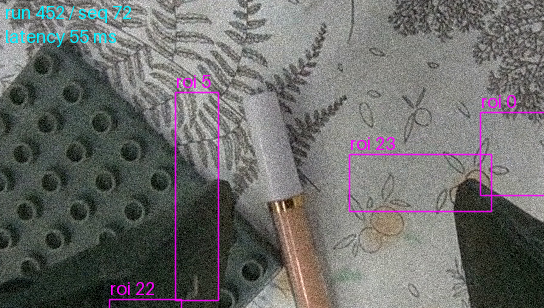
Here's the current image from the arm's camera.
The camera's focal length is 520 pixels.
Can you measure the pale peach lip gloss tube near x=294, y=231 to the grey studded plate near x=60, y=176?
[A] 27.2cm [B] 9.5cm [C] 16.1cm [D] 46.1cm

[B] 9.5cm

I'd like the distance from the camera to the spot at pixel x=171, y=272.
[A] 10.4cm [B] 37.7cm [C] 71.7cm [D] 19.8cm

[A] 10.4cm

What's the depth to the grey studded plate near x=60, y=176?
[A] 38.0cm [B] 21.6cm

[B] 21.6cm

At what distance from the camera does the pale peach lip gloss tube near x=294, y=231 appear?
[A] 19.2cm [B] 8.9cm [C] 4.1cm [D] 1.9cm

[A] 19.2cm

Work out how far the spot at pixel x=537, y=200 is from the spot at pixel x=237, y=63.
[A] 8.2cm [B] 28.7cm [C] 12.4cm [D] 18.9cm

[C] 12.4cm

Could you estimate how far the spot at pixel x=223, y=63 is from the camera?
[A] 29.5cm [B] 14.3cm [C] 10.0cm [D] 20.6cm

[D] 20.6cm

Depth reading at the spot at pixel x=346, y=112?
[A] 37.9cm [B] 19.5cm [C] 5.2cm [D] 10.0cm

[B] 19.5cm

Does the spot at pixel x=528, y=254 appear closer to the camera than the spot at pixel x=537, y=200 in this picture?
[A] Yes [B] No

[A] Yes

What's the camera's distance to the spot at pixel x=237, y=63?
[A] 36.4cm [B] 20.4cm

[B] 20.4cm

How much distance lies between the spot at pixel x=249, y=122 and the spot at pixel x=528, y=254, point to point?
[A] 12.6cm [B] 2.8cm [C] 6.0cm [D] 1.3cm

[A] 12.6cm

